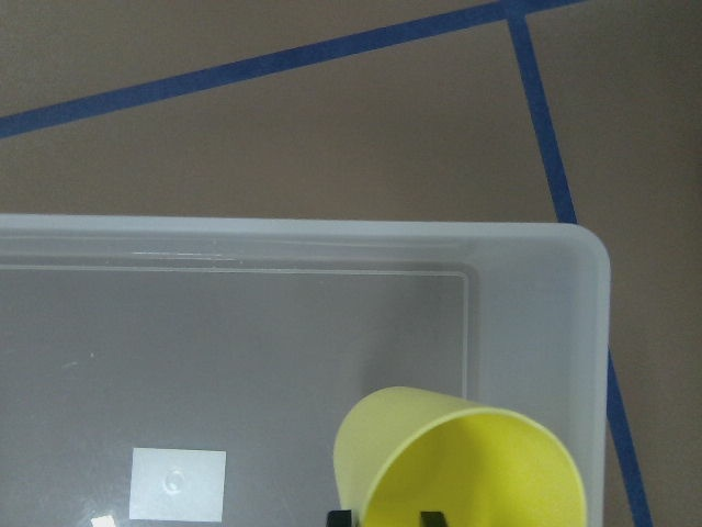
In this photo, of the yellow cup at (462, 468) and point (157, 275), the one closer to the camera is the yellow cup at (462, 468).
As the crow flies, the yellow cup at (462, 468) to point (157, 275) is 167 mm.
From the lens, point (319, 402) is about 256 mm away.
